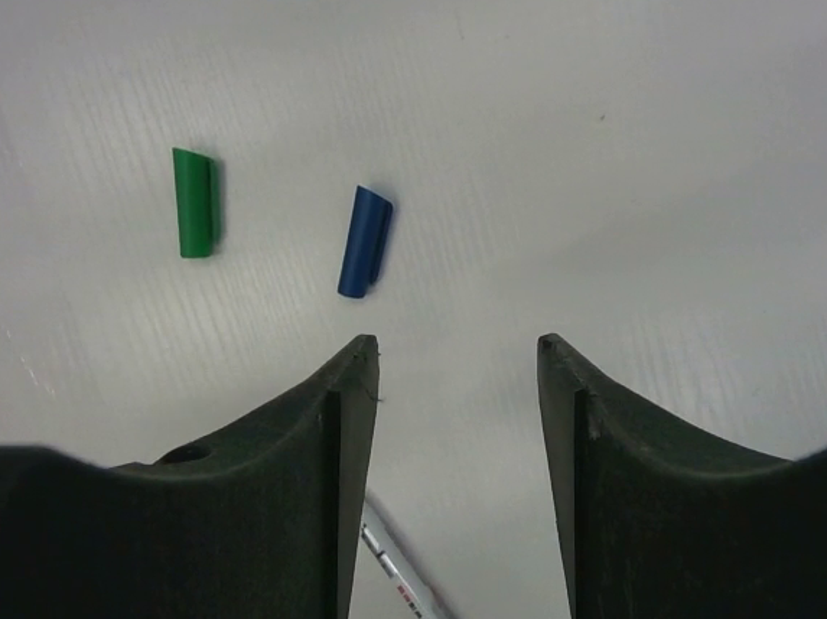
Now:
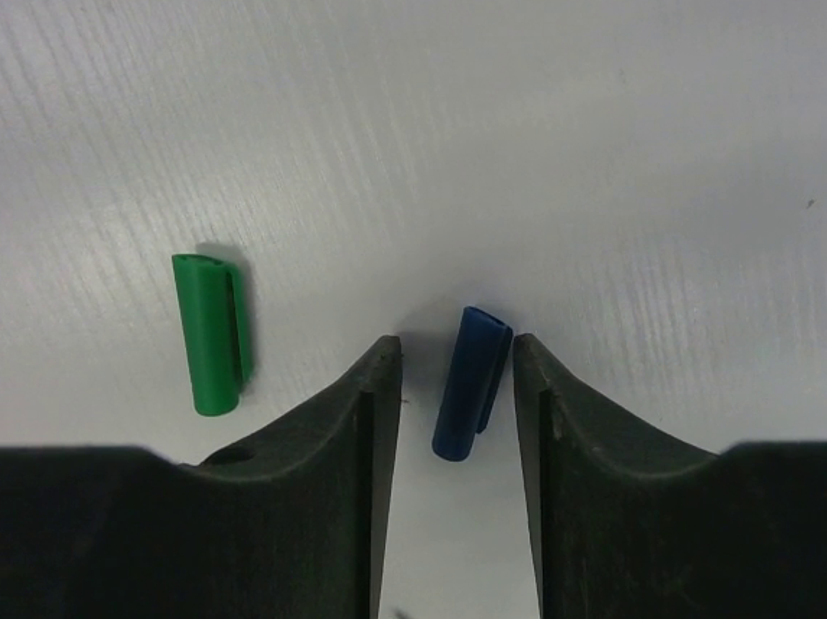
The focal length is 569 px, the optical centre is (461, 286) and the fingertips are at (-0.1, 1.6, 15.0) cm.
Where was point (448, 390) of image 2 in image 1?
[347, 245]
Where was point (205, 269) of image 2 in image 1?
[193, 160]
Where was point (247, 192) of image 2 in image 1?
[226, 113]
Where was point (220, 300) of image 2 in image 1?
[201, 183]
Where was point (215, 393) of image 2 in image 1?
[194, 246]
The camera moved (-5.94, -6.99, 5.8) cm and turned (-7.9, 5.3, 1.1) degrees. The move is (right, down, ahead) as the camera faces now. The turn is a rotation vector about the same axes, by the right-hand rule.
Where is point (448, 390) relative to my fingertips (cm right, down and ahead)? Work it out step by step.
Match in image 1: (347, 245)
Lens distortion: small
With the camera's turn undone = (347, 245) rotated by (7.9, -5.3, -1.1) degrees = (287, 166)
Shift in y = 166 - 390 = -224 px
Pixels from centre = 166 - 286 = -120 px
Depth = (focal length · move down - pixels from centre · move ahead) / shift = (569 · (-6.99) - (-120) · 5.8) / (-224) = (-3977.31 - (-696)) / (-224) = -3281.31 / (-224) = 14.6 cm
Right of the camera = (x - centre x) · depth / focal length = (448 - 461) · 14.6 / 569 = -0.3 cm
Down from the camera = (y - centre y) · depth / focal length = (390 - 286) · 14.6 / 569 = 2.7 cm
Offset = (right, down, depth) - fingertips = (-0.3, 2.7, 14.6) - (-0.1, 1.6, 15.0) = (-0.2, 1.1, -0.4) cm
Would closing now pinch that exact spot? yes
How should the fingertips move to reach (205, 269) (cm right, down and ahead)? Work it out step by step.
Match in image 1: (193, 160)
Lens distortion: small
With the camera's turn undone = (193, 160) rotated by (7.9, -5.3, -1.1) degrees = (109, 72)
Shift in y = 72 - 269 = -197 px
Pixels from centre = 72 - 286 = -214 px
Depth = (focal length · move down - pixels from centre · move ahead) / shift = (569 · (-6.99) - (-214) · 5.8) / (-197) = (-3977.31 - (-1241.2)) / (-197) = -2736.11 / (-197) = 13.9 cm
Right of the camera = (x - centre x) · depth / focal length = (205 - 461) · 13.9 / 569 = -6.3 cm
Down from the camera = (y - centre y) · depth / focal length = (269 - 286) · 13.9 / 569 = -0.4 cm
Offset = (right, down, depth) - fingertips = (-6.3, -0.4, 13.9) - (-0.1, 1.6, 15.0) = (-6.2, -2.0, -1.1) cm
Would closing now pinch that exact spot? no
